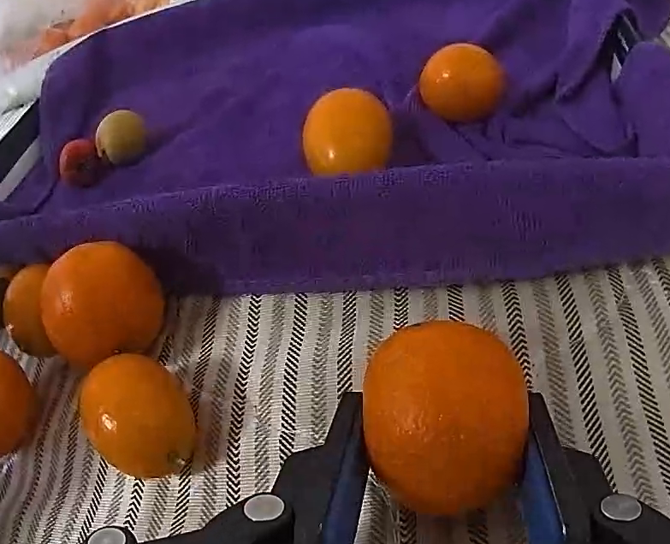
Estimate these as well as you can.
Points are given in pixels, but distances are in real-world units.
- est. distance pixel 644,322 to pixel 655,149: 57 millimeters
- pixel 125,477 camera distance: 141 millimeters
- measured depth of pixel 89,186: 246 millimeters
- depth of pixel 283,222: 148 millimeters
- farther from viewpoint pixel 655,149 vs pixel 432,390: pixel 655,149
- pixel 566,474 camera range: 81 millimeters
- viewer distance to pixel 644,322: 125 millimeters
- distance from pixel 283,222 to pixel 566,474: 99 millimeters
